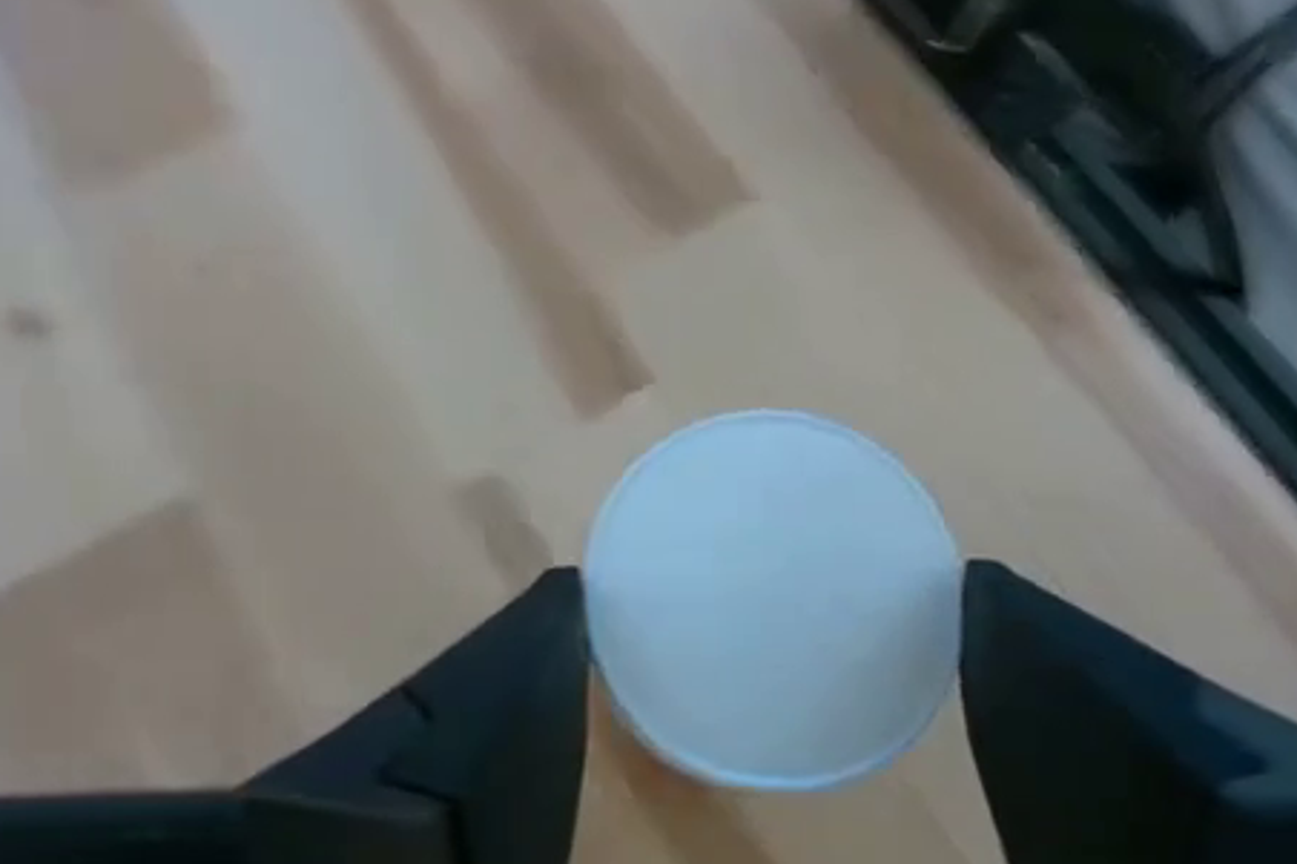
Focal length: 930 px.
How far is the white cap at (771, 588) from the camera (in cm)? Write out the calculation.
Real size ≈ 4.5 cm
Edge pixels: (771, 411), (771, 787)
Size in pixels = 787 − 411 = 376 px
Depth = focal length × real size ÷ size in pixels = 930 × 4.5 ÷ 376 = 11.1 cm
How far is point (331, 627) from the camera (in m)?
0.17
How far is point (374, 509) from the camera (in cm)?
17.7
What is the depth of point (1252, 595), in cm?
18.2
